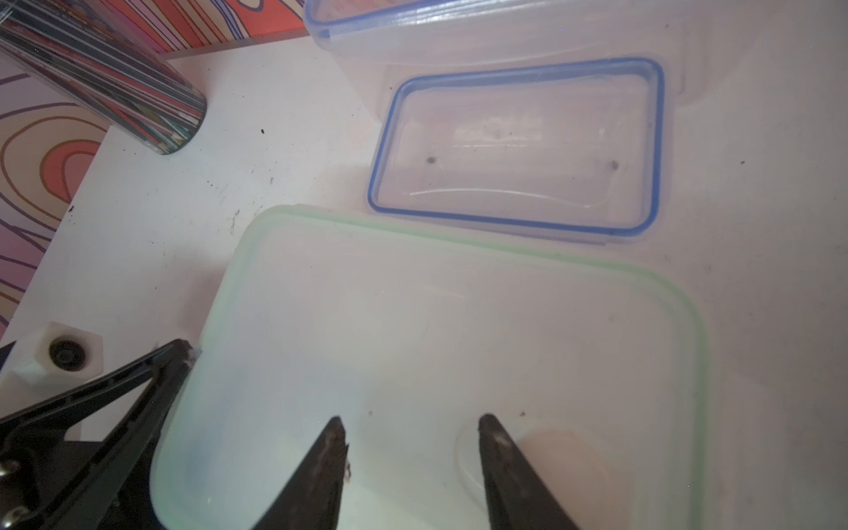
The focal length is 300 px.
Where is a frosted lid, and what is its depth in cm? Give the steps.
Pixel: (528, 151)
Opposite edges: (380, 141), (661, 151)
Apparent size = √((661 − 380)² + (151 − 141)²) = 281 px
Physical size ≈ 18.6 cm
Depth = focal length × physical size ÷ apparent size = 300 × 18.6 ÷ 281 = 19.9 cm
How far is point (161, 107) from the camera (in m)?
0.31
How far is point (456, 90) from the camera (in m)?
0.23
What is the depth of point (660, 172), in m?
0.17
